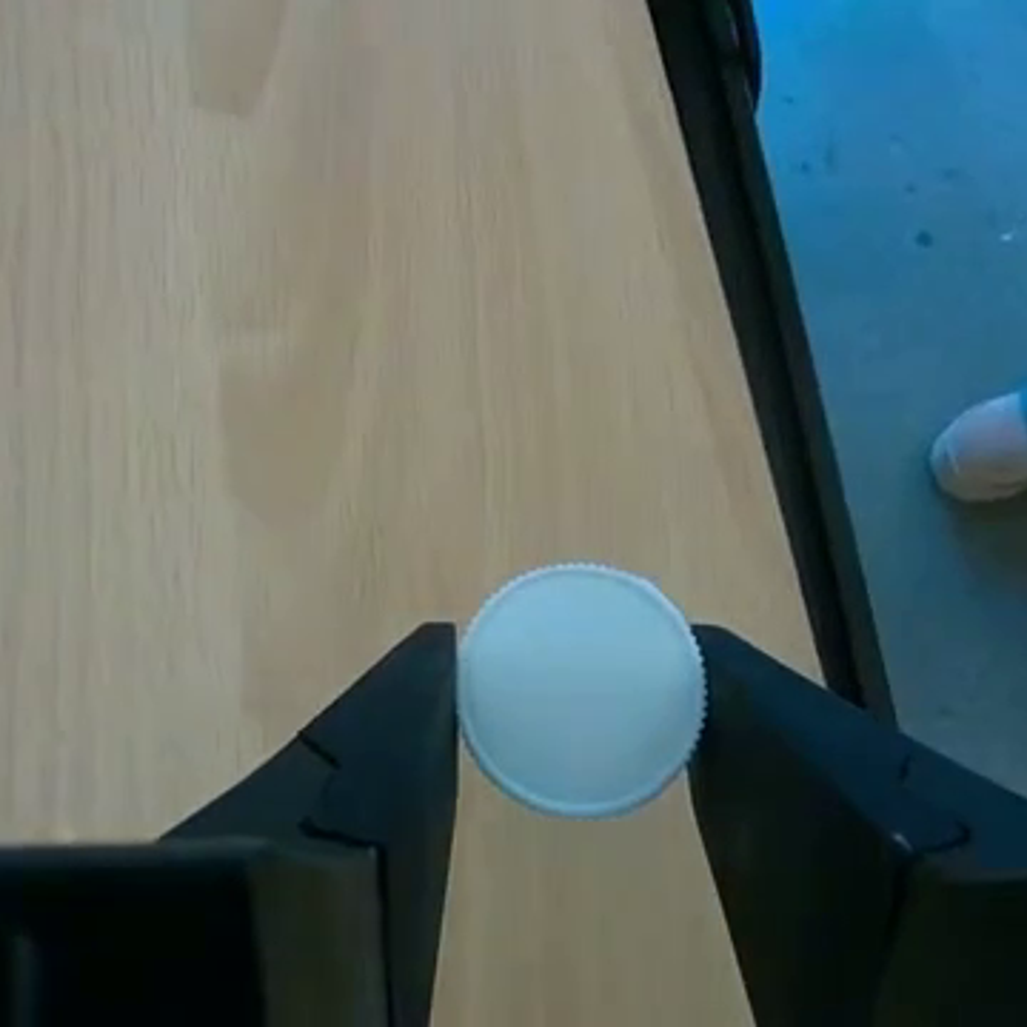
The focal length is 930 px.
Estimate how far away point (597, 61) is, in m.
0.209
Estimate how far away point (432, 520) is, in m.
0.179
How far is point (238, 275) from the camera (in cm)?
19.5
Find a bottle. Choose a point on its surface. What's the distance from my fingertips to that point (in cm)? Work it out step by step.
Where the fingertips would meet: at (573, 683), depth ~ 11.0 cm
Bottle: at (583, 688), depth ~ 9.5 cm
Ahead = object depth - fingertip depth = 9.5 - 11.0 = -1.5 cm
Right of the fingertips ~ 0.0 cm
Down from the fingertips ~ -0.2 cm
Distance = sqrt(ahead**2 + right**2 + down**2) = sqrt((-1.5)**2 + 0.0**2 + (-0.2)**2) = 1.5 cm
